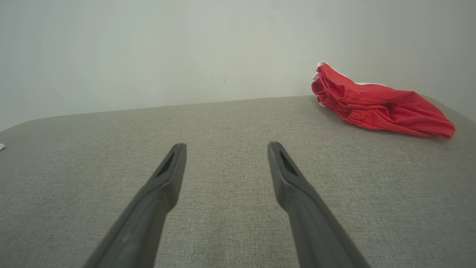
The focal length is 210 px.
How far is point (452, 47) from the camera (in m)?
0.479
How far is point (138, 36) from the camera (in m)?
0.531
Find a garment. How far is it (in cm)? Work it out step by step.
Position in the image: (372, 106)
Edge pixels: (376, 130), (389, 87)
Size in pixels = √((389 − 376)² + (130 − 87)²) = 45 px
Physical size ≈ 6.1 cm
Depth = focal length × physical size / size in pixels = 210 × 6.1 / 45 = 28.5 cm
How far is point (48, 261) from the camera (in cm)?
17.6
